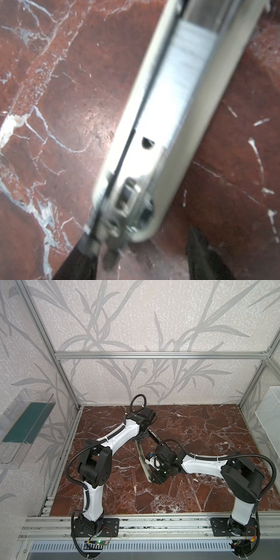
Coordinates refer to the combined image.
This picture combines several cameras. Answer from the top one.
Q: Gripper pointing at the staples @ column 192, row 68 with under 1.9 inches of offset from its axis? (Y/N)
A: N.
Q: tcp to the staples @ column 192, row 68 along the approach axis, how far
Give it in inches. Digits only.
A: 0.6
